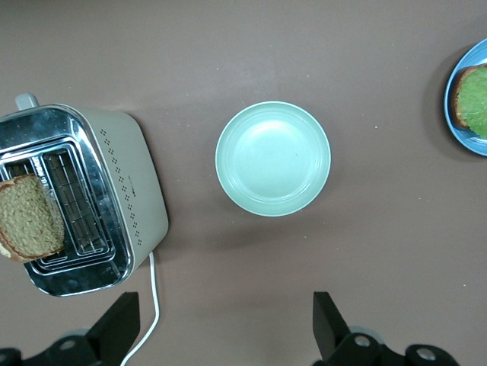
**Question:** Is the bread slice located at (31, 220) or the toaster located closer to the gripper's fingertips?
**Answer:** toaster

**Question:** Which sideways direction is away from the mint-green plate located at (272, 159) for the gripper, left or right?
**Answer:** left

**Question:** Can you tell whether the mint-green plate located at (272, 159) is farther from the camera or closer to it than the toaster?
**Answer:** farther

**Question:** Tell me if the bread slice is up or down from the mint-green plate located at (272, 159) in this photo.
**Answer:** down

